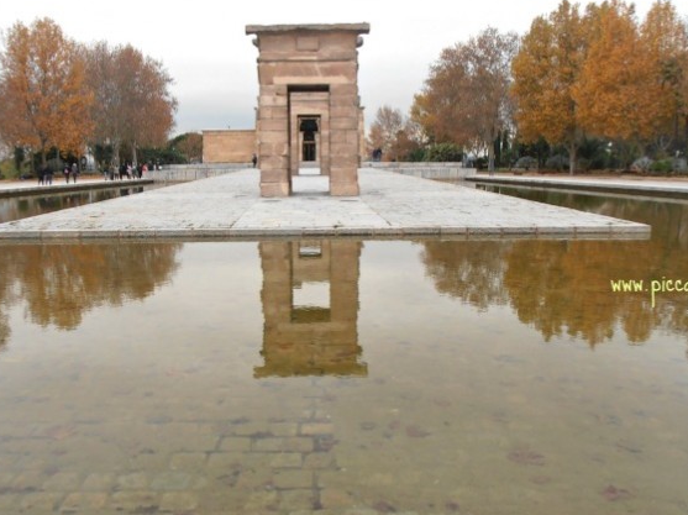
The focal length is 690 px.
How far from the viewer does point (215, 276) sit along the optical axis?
8765 millimetres

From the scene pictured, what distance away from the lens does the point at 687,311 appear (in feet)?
22.6

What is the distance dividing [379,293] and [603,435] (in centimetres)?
391

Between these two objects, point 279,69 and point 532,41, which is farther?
point 532,41

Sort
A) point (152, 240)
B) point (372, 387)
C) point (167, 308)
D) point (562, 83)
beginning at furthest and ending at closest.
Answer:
point (562, 83) > point (152, 240) > point (167, 308) > point (372, 387)

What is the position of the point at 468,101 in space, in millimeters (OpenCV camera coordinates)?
(8551, -10679, 48246)

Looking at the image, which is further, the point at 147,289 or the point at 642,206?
the point at 642,206

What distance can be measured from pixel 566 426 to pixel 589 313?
9.97 feet

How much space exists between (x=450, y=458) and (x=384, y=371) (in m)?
1.44

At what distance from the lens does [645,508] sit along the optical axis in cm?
310

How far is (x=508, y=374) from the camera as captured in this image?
487 centimetres

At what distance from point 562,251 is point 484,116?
3848cm

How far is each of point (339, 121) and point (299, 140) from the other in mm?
33080

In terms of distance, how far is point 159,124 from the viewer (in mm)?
52410

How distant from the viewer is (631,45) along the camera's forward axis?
3753 centimetres

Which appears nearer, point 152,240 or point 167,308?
point 167,308

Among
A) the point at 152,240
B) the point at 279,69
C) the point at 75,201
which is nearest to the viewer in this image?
the point at 152,240

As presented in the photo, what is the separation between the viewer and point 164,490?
319 cm

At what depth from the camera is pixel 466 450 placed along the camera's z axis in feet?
11.9

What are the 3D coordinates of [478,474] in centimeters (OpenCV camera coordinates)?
(66, 107, 337)

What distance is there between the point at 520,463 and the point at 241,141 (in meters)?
74.1

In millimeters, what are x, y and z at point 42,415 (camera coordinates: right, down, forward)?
(-1854, 972, 4113)

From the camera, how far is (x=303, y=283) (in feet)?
26.7
